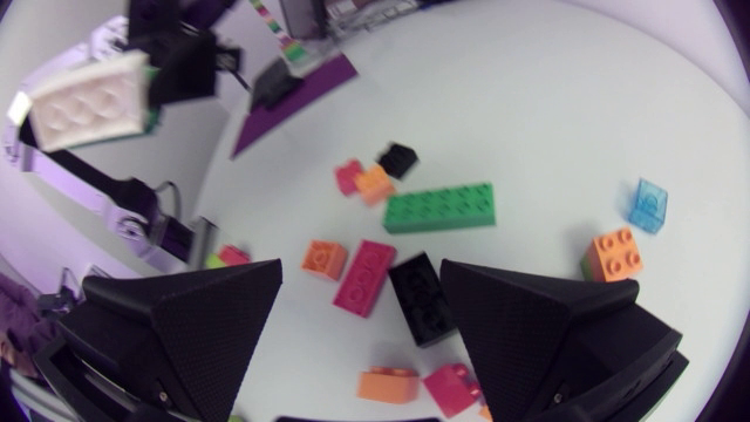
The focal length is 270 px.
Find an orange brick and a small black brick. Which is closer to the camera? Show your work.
Orange brick: pixel (325, 258), depth ≈ 23.4 cm
Small black brick: pixel (399, 158), depth ≈ 26.9 cm
Depths: 23.4 < 26.9
Answer: orange brick
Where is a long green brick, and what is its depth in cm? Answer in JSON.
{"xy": [440, 208], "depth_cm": 20.8}
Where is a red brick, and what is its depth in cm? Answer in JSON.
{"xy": [365, 278], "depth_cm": 21.0}
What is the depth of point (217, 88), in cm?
15.3
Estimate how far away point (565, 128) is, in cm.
21.0
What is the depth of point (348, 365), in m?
0.181
